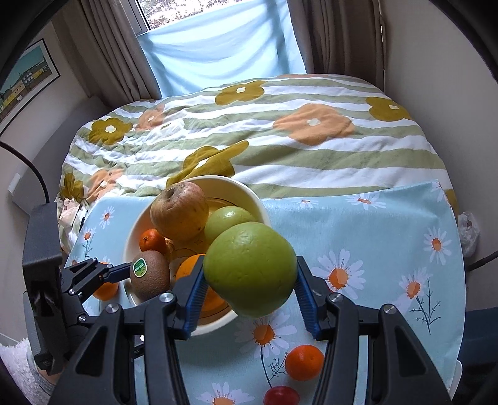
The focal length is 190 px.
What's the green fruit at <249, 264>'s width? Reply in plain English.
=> Best guess: 1.9 in.
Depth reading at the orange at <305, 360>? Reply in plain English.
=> Roughly 4.8 in from the viewpoint.
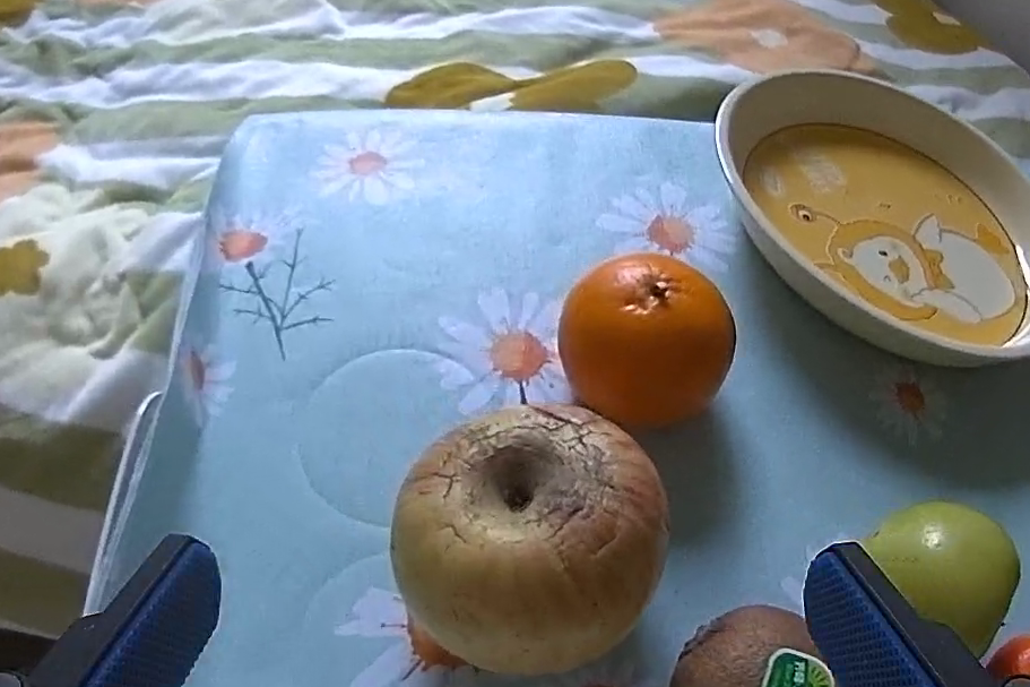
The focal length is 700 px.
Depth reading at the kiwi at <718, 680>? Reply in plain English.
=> Roughly 6.3 in from the viewpoint.
